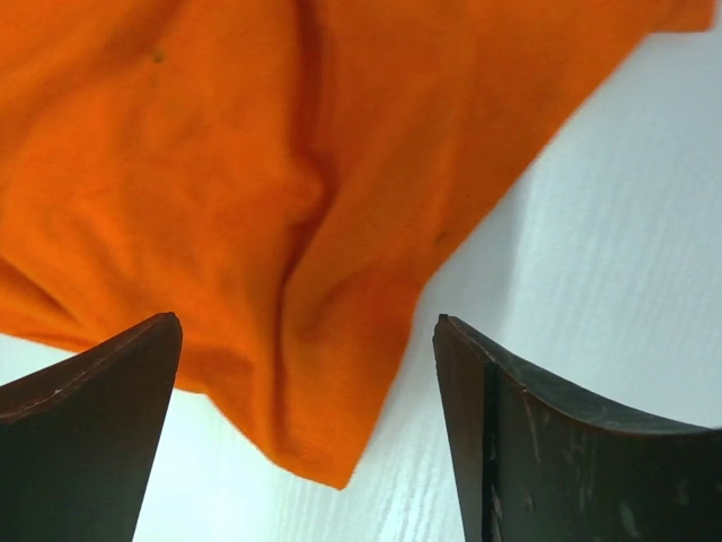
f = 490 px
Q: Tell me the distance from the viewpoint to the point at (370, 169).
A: 16.2 centimeters
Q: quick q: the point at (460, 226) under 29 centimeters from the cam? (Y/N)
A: Y
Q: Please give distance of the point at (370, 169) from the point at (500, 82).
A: 4.7 centimeters
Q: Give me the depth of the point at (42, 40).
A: 15.6 centimeters
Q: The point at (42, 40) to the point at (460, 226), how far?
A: 15.7 centimeters
